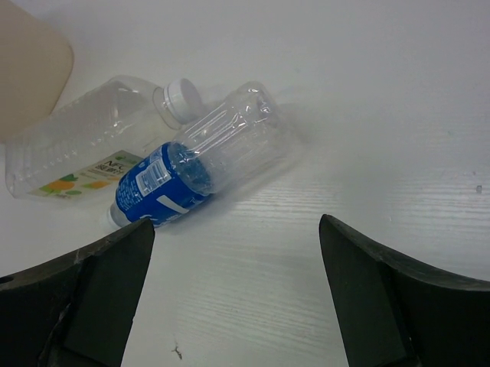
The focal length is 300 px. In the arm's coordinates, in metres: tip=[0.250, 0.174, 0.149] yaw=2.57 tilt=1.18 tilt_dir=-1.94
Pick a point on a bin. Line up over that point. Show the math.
Bin: pixel (27, 64)
Spot straight below the gripper: (303, 241)
Offset right in the picture ≈ -0.327 m
Offset up in the picture ≈ 0.233 m
Picture right, in the arm's axes = (cos(yaw), sin(yaw)) = (cos(2.57), sin(2.57)) = (-0.841, 0.541)
Picture up, in the arm's axes = (-sin(yaw), cos(yaw)) = (-0.541, -0.841)
Move = offset right × picture right + offset up × picture up = -0.327 × (-0.841, 0.541) + 0.233 × (-0.541, -0.841) = (0.149, -0.373) m
Target = tip + move = (0.250, 0.174) + (0.149, -0.373) = (0.399, -0.199) m
Length of the move = √(0.149² + (-0.373)²) = 0.402 m
Lined up to begin with (within 0.02 m)? 0.402 ≥ 0.02, so no
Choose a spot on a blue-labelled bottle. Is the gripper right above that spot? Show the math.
Blue-labelled bottle: pixel (200, 164)
Spot straight below the gripper: (303, 241)
Offset right in the picture ≈ -0.071 m
Offset up in the picture ≈ 0.064 m
Picture right, in the arm's axes = (cos(yaw), sin(yaw)) = (cos(2.57), sin(2.57)) = (-0.841, 0.541)
Picture up, in the arm's axes = (-sin(yaw), cos(yaw)) = (-0.541, -0.841)
Move = offset right × picture right + offset up × picture up = -0.071 × (-0.841, 0.541) + 0.064 × (-0.541, -0.841) = (0.025, -0.092) m
Target = tip + move = (0.250, 0.174) + (0.025, -0.092) = (0.275, 0.082) m
Length of the move = √(0.025² + (-0.092)²) = 0.095 m
Lined up (within 0.02 m)? 0.095 ≥ 0.02, so no
